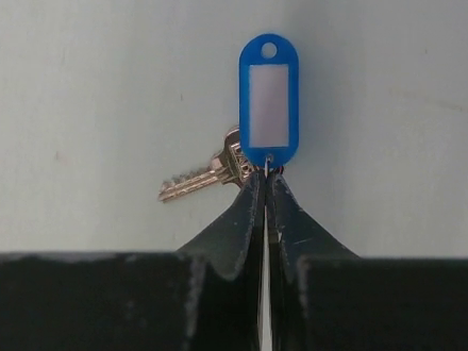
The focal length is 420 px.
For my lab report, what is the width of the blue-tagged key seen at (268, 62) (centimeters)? around 2.1 cm
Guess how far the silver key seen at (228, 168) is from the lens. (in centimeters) around 16.3 cm
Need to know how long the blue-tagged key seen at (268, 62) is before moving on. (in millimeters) around 47 mm
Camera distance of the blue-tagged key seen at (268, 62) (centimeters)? around 14.6 cm
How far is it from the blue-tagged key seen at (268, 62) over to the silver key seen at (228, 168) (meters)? around 0.045 m
